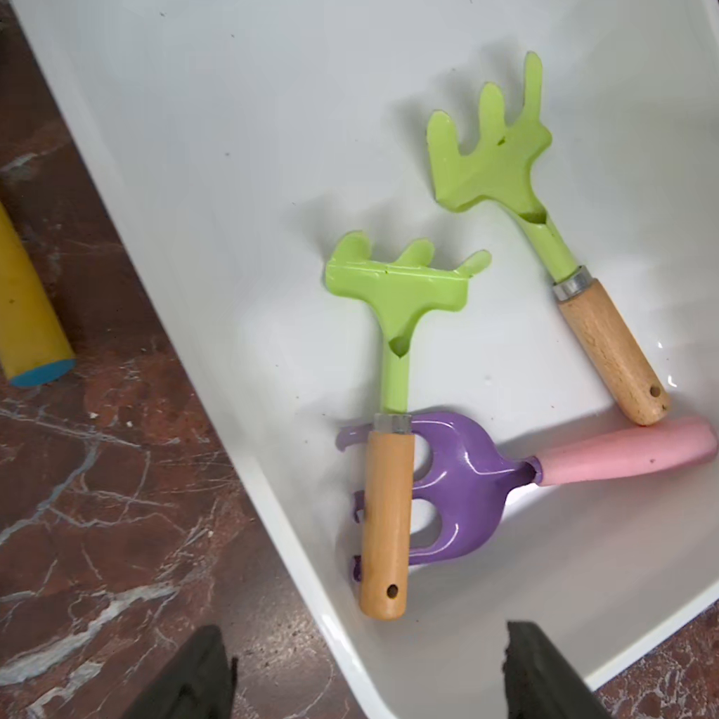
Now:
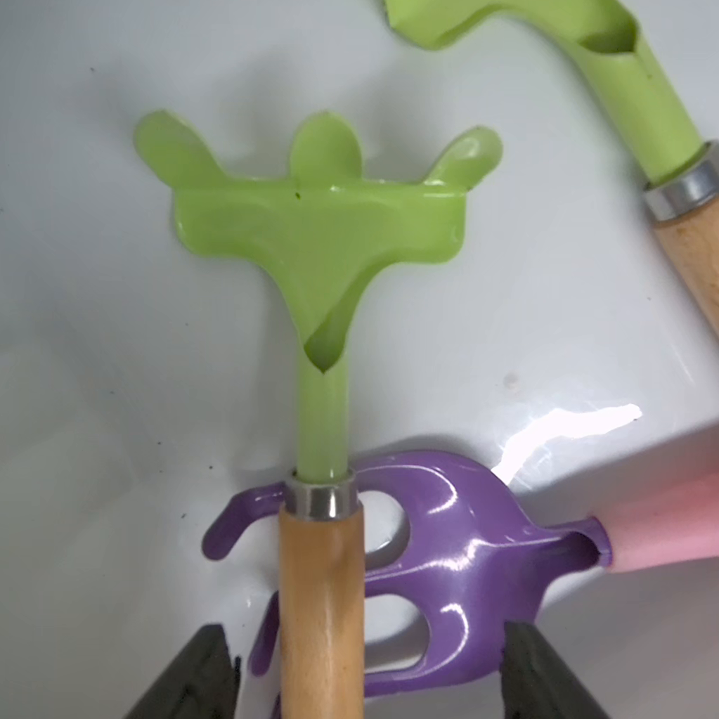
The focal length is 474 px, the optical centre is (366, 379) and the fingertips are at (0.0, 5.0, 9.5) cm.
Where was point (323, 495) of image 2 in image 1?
[398, 420]
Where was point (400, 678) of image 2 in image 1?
[425, 554]
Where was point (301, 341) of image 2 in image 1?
[387, 341]
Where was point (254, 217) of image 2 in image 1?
[367, 279]
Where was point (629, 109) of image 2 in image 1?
[544, 248]
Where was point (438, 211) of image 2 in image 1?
[454, 286]
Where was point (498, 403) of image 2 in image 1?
[481, 390]
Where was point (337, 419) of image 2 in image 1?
[404, 382]
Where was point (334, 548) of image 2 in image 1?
[403, 449]
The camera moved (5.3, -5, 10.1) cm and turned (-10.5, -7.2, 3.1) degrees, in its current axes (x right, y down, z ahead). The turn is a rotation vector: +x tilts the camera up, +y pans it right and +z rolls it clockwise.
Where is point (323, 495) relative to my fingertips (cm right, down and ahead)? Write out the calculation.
Match in image 1: (398, 420)
Lens distortion: small
Without the rotation = (398, 420) rotated by (10.5, 7.2, -3.1) degrees = (459, 329)
Shift in y = 329 − 495 = -166 px
Pixels from centre = 329 − 379 = -50 px
Depth = (focal length × move down − pixels from centre × move ahead) / shift = (474 × (-5) − (-50) × 10.1) / (-166) = (-2370 − (-505)) / (-166) = -1865 / (-166) = 11.2 cm
Right of the camera = (x − centre x) × depth / focal length = (323 − 366) × 11.2 / 474 = -1.0 cm
Down from the camera = (y − centre y) × depth / focal length = (495 − 379) × 11.2 / 474 = 2.7 cm
From the fingertips = (right, down, depth) − fingertips = (-1.0, 2.7, 11.2) − (0.0, 5.0, 9.5) = (-1.0, -2.3, 1.7) cm
Between the fingers? no
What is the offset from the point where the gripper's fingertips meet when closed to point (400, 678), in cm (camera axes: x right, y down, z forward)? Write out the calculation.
Match in image 1: (425, 554)
Lens distortion: small
Without the rotation = (425, 554) rotated by (10.5, 7.2, -3.1) degrees = (489, 459)
Shift in y = 459 − 678 = -219 px
Pixels from centre = 459 − 379 = 80 px
Depth = (focal length × move down − pixels from centre × move ahead) / shift = (474 × (-5) − 80 × 10.1) / (-219) = (-2370 − 808) / (-219) = -3178 / (-219) = 14.5 cm
Right of the camera ≈ 1.1 cm
Down from the camera ≈ 8.6 cm
From the fingertips = (right, down, depth) − fingertips = (1.1, 8.6, 14.5) − (0.0, 5.0, 9.5) = (1.1, 3.6, 5.0) cm
Between the fingers? no
